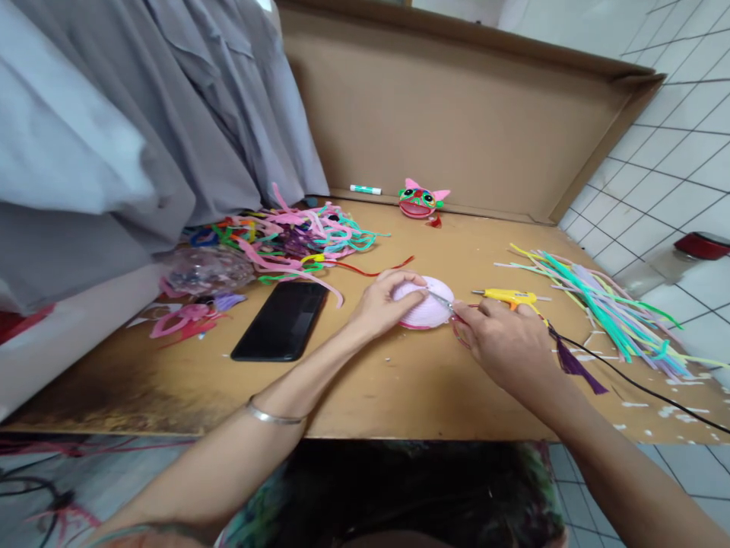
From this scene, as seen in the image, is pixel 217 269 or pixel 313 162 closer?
pixel 217 269

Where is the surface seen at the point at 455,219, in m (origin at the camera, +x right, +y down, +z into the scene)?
(0.280, -0.223, 0.691)

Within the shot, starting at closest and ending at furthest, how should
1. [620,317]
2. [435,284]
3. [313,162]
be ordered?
[435,284], [620,317], [313,162]

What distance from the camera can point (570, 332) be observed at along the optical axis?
34.6cm

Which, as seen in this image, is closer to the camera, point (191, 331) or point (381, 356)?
point (381, 356)

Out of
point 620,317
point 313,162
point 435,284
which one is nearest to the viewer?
point 435,284

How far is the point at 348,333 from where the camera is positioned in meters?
0.270

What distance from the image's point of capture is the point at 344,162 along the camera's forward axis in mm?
781

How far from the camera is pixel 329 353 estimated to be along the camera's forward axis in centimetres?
26.3

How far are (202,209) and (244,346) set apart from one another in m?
0.248

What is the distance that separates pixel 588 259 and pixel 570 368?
0.474m

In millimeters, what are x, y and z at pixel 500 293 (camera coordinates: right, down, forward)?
(256, 49, 403)

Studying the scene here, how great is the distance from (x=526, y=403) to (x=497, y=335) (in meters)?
0.072

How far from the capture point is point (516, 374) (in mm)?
171

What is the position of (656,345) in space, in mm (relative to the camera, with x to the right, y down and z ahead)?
(487, 162, 296)

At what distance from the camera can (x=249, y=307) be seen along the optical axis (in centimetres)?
42.0

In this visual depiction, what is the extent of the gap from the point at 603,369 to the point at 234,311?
1.898ft

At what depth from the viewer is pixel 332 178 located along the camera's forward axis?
30.98 inches

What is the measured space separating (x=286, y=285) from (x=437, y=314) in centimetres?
26.2

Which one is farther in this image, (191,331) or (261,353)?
(191,331)

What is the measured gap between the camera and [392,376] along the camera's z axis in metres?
0.312

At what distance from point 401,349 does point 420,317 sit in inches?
3.22

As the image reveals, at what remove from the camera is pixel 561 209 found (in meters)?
0.695
